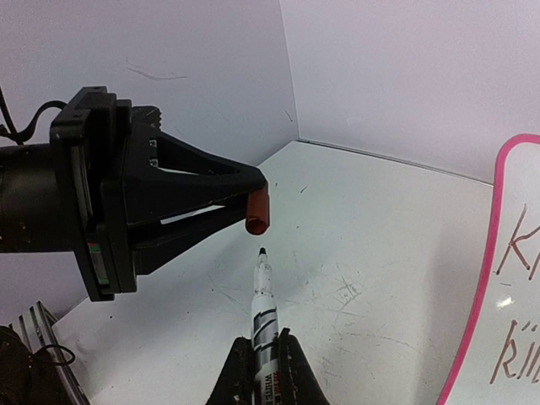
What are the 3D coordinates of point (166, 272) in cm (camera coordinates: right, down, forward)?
(-15.8, 11.4, 45.0)

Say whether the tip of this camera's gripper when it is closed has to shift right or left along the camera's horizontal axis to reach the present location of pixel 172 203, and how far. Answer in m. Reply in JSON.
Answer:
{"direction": "left", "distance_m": 0.042}

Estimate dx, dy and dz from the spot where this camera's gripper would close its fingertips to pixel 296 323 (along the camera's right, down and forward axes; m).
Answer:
(0.039, 0.099, 0.245)

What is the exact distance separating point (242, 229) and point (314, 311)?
21.1cm

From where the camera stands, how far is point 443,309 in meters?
0.306

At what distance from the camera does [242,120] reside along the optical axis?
2.087 ft

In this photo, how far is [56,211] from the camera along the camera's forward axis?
0.106 meters

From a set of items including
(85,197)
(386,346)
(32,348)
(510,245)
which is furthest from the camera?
(32,348)

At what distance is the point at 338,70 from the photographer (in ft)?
2.045

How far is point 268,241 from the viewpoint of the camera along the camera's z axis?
0.473 metres

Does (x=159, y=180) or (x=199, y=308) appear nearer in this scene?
(x=159, y=180)

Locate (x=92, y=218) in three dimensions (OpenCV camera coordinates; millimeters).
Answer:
(-74, 7, 110)

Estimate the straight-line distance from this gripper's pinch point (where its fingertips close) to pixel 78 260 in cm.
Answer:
9.5

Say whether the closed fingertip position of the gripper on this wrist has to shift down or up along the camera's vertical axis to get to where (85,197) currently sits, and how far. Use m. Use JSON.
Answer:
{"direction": "up", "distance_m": 0.053}

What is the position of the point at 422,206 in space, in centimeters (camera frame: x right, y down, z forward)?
(28.6, 0.6, 47.1)

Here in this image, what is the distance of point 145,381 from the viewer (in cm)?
29.3

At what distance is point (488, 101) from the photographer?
0.429 metres

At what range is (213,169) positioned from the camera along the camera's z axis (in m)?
0.165

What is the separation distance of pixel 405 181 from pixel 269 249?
1.025 feet

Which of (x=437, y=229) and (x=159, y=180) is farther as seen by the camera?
(x=437, y=229)

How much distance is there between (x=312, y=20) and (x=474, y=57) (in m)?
0.371

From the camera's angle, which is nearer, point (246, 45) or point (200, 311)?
point (200, 311)

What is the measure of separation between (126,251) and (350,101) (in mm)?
653

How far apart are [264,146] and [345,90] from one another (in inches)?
9.58

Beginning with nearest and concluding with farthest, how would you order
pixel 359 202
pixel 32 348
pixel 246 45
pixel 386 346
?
1. pixel 386 346
2. pixel 32 348
3. pixel 359 202
4. pixel 246 45

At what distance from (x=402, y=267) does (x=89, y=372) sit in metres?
0.467

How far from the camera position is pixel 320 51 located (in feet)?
2.050
